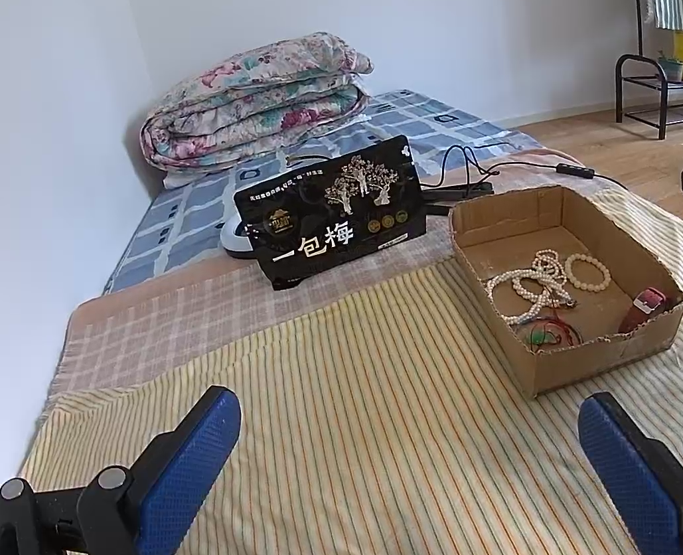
closest to cam between the spot at pixel <393, 530> and the spot at pixel <468, 24>? Format: JSON
Answer:
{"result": "spot at pixel <393, 530>"}
Tell me how far into the scene the spot at pixel <173, 378> sits, measured from the camera. Use cm. Format: JSON
Answer:
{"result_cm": 44.5}
Find out if the spot at pixel <648, 121> is farther than 300 cm from the camera
Format: JSON
Answer:
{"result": false}
Please report the distance between the lens and the spot at pixel <236, 121>. Use cm. Format: JSON
Answer:
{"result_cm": 114.7}
Distance of the spot at pixel <217, 155> from the lens? Use cm. Format: JSON
Answer:
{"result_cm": 116.9}
Say how far the spot at pixel <173, 378> is from the spot at pixel <648, 121>. Use cm. Format: JSON
Answer:
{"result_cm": 211.5}
Please compute the straight-line distance between the spot at pixel <393, 530> and the spot at pixel <468, 24>. Use cm. Format: JSON
Answer:
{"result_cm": 189.0}
How far from the camera would you say the spot at pixel <136, 117> is? Use cm. Format: JSON
Answer:
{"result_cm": 118.5}
